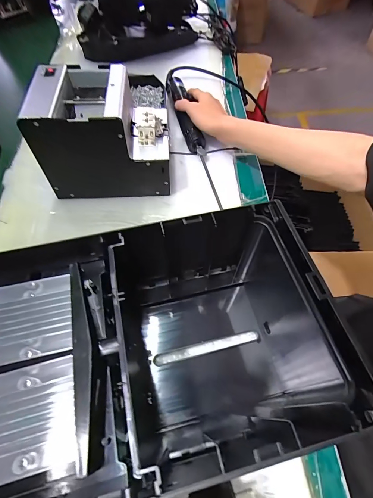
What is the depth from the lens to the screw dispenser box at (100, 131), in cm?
41.4
